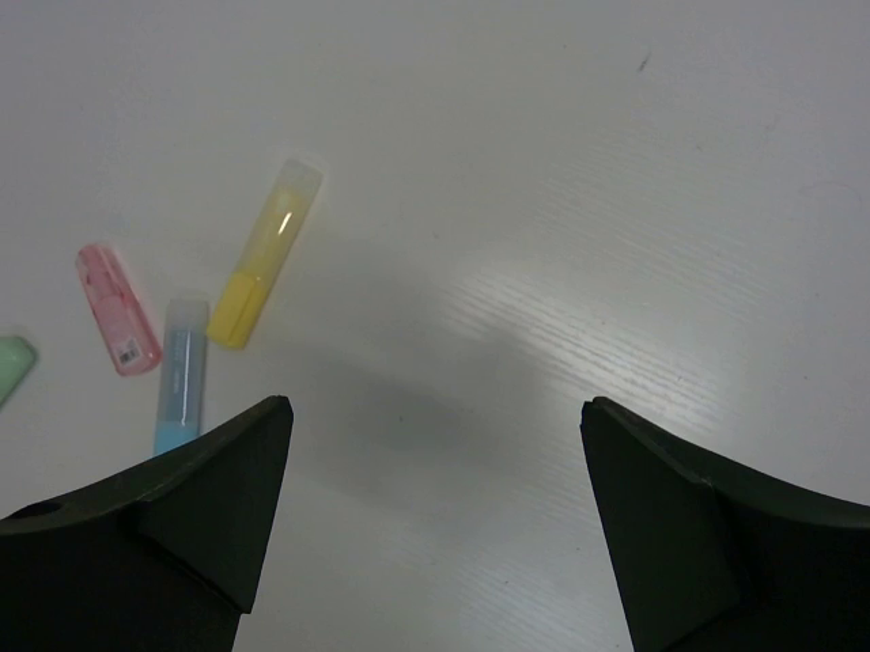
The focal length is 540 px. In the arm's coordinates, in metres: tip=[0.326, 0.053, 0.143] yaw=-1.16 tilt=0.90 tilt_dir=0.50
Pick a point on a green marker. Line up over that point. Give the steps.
Green marker: pixel (16, 352)
Going straight down, the gripper lands at: (469, 381)
Error right in the image: about -0.276 m
Error up in the image: about 0.018 m
Image right, in the arm's axes = (cos(yaw), sin(yaw)) = (cos(-1.16), sin(-1.16)) = (0.399, -0.917)
Image up, in the arm's axes = (-sin(yaw), cos(yaw)) = (0.917, 0.399)
Move = error right * image right + error up * image up = -0.276 * (0.399, -0.917) + 0.018 * (0.917, 0.399) = (-0.094, 0.260) m
Target = tip + move = (0.326, 0.053) + (-0.094, 0.260) = (0.232, 0.313) m
Length of the move = sqrt((-0.094)^2 + 0.260^2) = 0.276 m
Already lined up (within 0.02 m)? 0.276 >= 0.02, so no
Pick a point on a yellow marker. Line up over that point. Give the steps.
Yellow marker: pixel (291, 197)
Going straight down, the gripper lands at: (469, 381)
Error right in the image: about -0.103 m
Error up in the image: about 0.107 m
Image right, in the arm's axes = (cos(yaw), sin(yaw)) = (cos(-1.16), sin(-1.16)) = (0.399, -0.917)
Image up, in the arm's axes = (-sin(yaw), cos(yaw)) = (0.917, 0.399)
Move = error right * image right + error up * image up = -0.103 * (0.399, -0.917) + 0.107 * (0.917, 0.399) = (0.057, 0.137) m
Target = tip + move = (0.326, 0.053) + (0.057, 0.137) = (0.383, 0.190) m
Length of the move = sqrt(0.057^2 + 0.137^2) = 0.148 m
Already lined up (within 0.02 m)? 0.148 >= 0.02, so no
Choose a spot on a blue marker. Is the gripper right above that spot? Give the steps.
Blue marker: pixel (180, 406)
Going straight down, the gripper lands at: (469, 381)
Error right in the image: about -0.169 m
Error up in the image: about -0.015 m
Image right, in the arm's axes = (cos(yaw), sin(yaw)) = (cos(-1.16), sin(-1.16)) = (0.399, -0.917)
Image up, in the arm's axes = (-sin(yaw), cos(yaw)) = (0.917, 0.399)
Move = error right * image right + error up * image up = -0.169 * (0.399, -0.917) + (-0.015) * (0.917, 0.399) = (-0.081, 0.149) m
Target = tip + move = (0.326, 0.053) + (-0.081, 0.149) = (0.245, 0.202) m
Length of the move = sqrt((-0.081)^2 + 0.149^2) = 0.170 m
Lined up (within 0.02 m)? 0.170 >= 0.02, so no
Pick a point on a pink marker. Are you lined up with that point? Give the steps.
Pink marker: pixel (125, 329)
Going straight down, the gripper lands at: (469, 381)
Error right in the image: about -0.205 m
Error up in the image: about 0.031 m
Image right, in the arm's axes = (cos(yaw), sin(yaw)) = (cos(-1.16), sin(-1.16)) = (0.399, -0.917)
Image up, in the arm's axes = (-sin(yaw), cos(yaw)) = (0.917, 0.399)
Move = error right * image right + error up * image up = -0.205 * (0.399, -0.917) + 0.031 * (0.917, 0.399) = (-0.053, 0.200) m
Target = tip + move = (0.326, 0.053) + (-0.053, 0.200) = (0.273, 0.253) m
Length of the move = sqrt((-0.053)^2 + 0.200^2) = 0.207 m
Lined up (within 0.02 m)? 0.207 >= 0.02, so no
